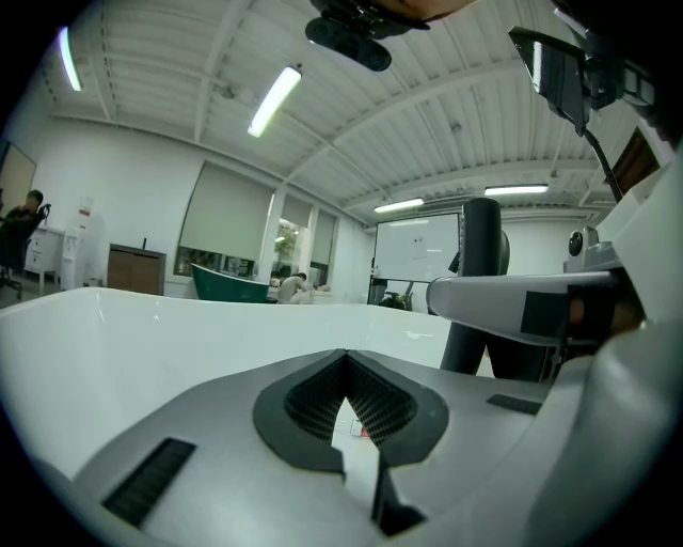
Prompt: How far off is the spot at (359, 126) from the spot at (383, 230)?
(A) 314 cm (B) 143 cm (C) 30 cm (D) 65 cm
Response: (B)

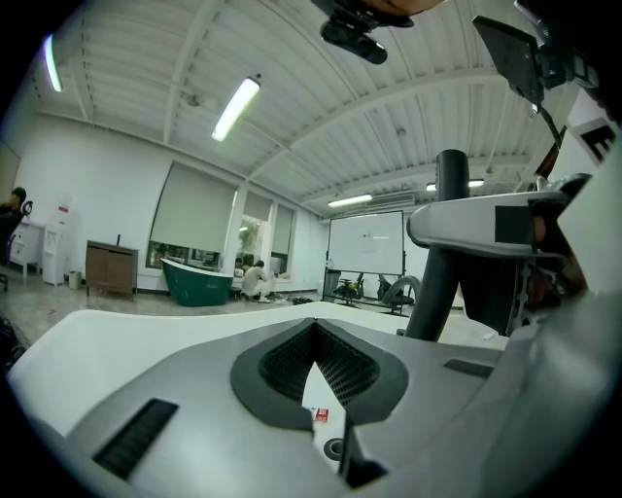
Prompt: How far off is the spot at (378, 188) from the spot at (319, 305)?
(A) 623 cm (B) 313 cm
Response: (B)

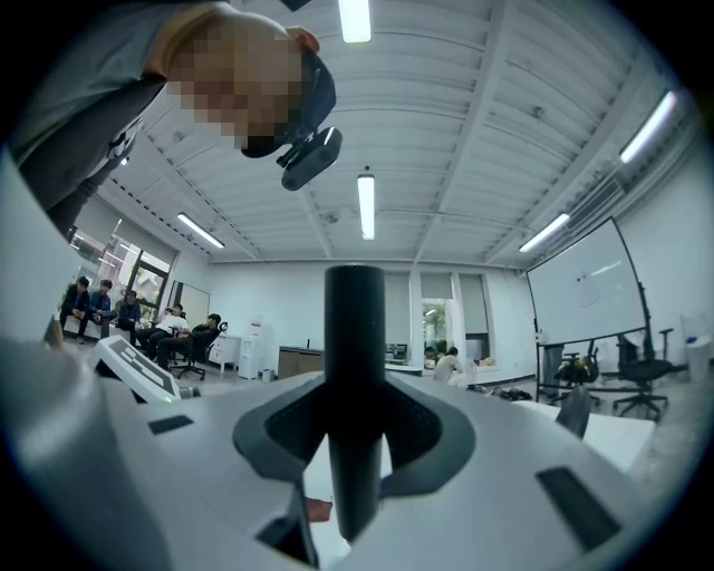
Prompt: How far off is the spot at (443, 329) from the spot at (288, 245)?
(A) 35 cm (B) 77 cm (C) 169 cm (D) 371 cm
Response: (D)

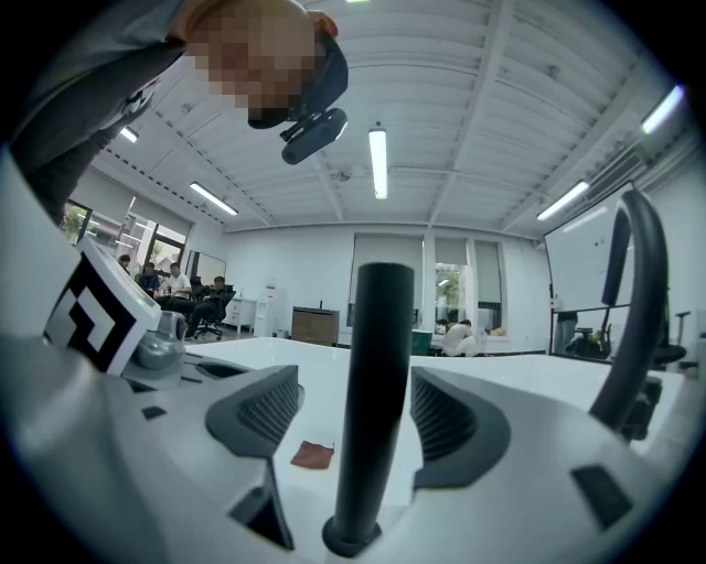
Prompt: How far off is the spot at (488, 312) from the spot at (380, 133)?
(A) 767 cm (B) 369 cm (C) 85 cm (D) 177 cm
Response: (B)

